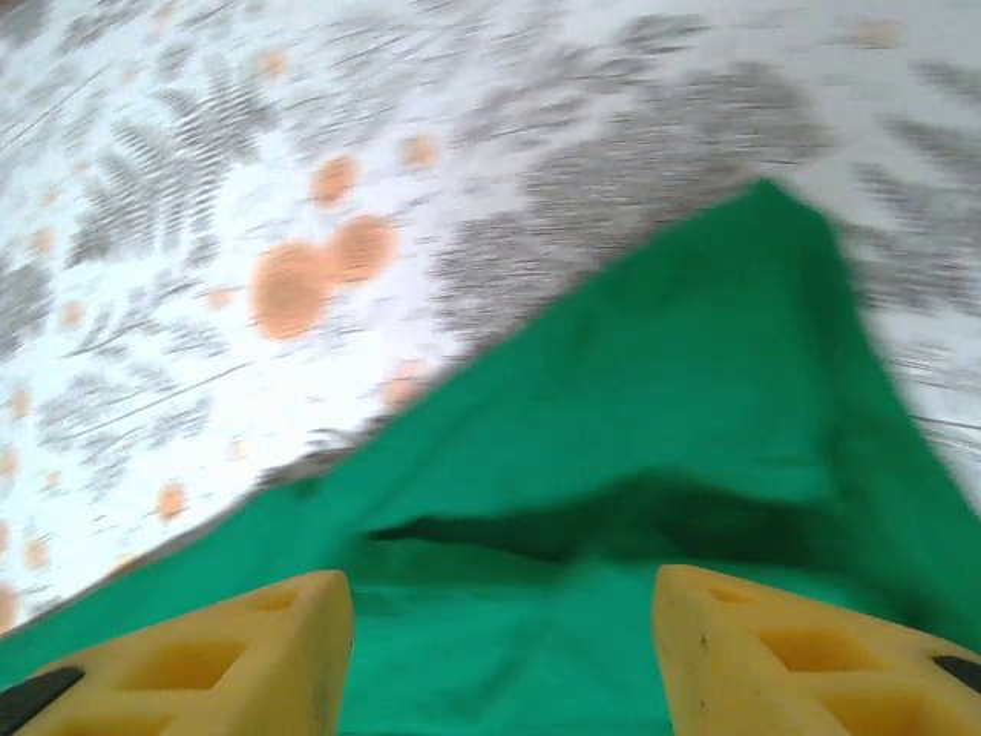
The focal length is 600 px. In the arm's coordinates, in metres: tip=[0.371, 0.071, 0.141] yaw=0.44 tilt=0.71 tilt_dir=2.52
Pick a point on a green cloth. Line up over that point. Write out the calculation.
Green cloth: pixel (699, 410)
Going straight down, the gripper lands at: (632, 526)
Offset right in the picture: about 0.024 m
Offset up in the picture: about 0.037 m
Picture right, in the arm's axes = (cos(yaw), sin(yaw)) = (cos(0.44), sin(0.44)) = (0.905, 0.426)
Picture up, in the arm's axes = (-sin(yaw), cos(yaw)) = (-0.426, 0.905)
Move = offset right * picture right + offset up * picture up = 0.024 * (0.905, 0.426) + 0.037 * (-0.426, 0.905) = (0.006, 0.044) m
New position = tip + move = (0.371, 0.071) + (0.006, 0.044) = (0.377, 0.115) m
Distance to move = sqrt(0.006^2 + 0.044^2) = 0.044 m
Lined up before moving (within 0.02 m)? 0.044 >= 0.02, so no
